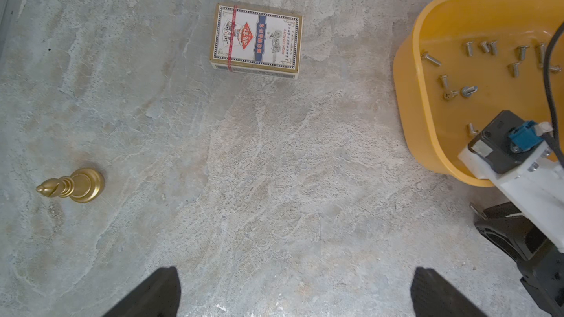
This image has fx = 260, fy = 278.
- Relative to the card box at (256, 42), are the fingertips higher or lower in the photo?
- In the photo, the fingertips appear lower than the card box at (256, 42).
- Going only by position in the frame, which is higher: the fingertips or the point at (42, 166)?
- The point at (42, 166) is higher in the frame.
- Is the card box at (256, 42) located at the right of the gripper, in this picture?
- No.
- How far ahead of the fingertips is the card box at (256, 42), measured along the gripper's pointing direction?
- That'd be 20.4 centimeters.
